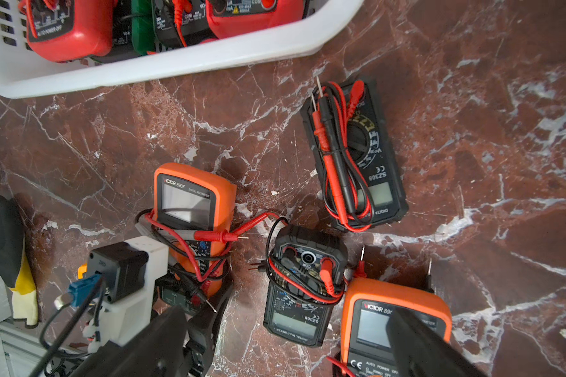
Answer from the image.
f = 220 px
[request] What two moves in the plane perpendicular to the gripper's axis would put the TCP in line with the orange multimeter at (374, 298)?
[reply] Right: 7.4 cm, down: 6.7 cm.
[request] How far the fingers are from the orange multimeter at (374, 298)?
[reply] Approximately 11.8 cm.
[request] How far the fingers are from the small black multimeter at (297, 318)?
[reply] Approximately 13.9 cm.
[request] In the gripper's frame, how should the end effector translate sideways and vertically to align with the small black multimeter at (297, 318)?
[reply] Right: 1.1 cm, down: 11.4 cm.
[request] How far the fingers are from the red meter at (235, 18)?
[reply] Approximately 19.1 cm.
